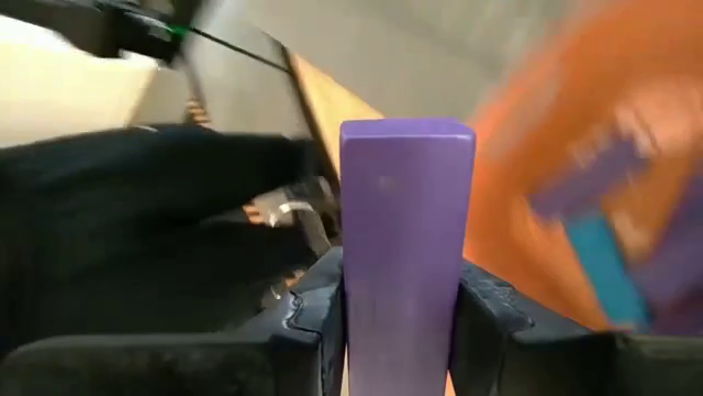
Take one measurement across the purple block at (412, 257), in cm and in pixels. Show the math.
True size ≈ 2.5 cm
Endpoints: (344, 257), (461, 257)
Apparent size = 461 − 344 = 117 px
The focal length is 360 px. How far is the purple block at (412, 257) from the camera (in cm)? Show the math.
Distance from the camera = focal length × true size / apparent size = 360 × 2.5 / 117 = 7.7 cm
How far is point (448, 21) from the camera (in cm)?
30.9
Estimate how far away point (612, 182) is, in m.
0.240
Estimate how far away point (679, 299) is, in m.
0.221
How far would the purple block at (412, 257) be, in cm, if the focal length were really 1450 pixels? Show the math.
Distance from the camera = focal length × true size / apparent size = 1450 × 2.5 / 117 = 31.0 cm
